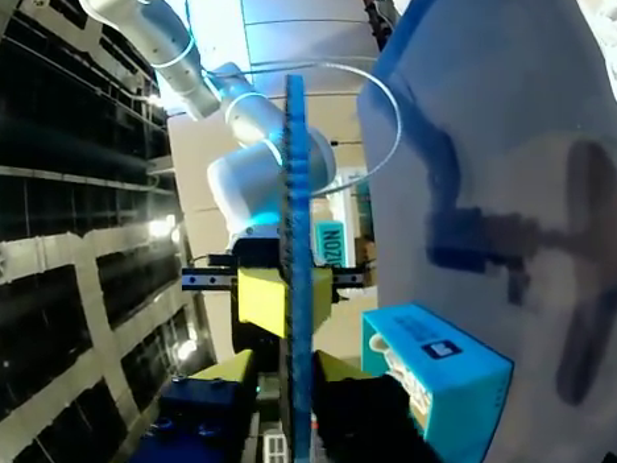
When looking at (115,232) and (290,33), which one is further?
(115,232)

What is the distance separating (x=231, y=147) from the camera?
2034mm

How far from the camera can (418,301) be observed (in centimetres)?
61.1

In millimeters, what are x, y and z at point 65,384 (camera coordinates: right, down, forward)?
(-3825, 2411, 2628)

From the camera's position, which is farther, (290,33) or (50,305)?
(50,305)

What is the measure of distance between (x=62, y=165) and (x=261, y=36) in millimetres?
3974

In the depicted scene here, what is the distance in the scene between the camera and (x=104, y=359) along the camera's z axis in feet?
12.24

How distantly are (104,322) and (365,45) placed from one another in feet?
18.85

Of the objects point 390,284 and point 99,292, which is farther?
point 99,292

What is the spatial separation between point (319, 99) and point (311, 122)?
201 mm

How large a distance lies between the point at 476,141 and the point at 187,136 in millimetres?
2096

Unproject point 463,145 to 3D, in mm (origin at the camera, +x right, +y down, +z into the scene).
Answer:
(253, -141, 389)

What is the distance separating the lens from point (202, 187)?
2099 millimetres

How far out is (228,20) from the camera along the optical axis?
1380 millimetres

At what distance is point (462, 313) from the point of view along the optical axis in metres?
0.43

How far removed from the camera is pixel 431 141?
19.18 inches

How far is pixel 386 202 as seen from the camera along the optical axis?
0.79m
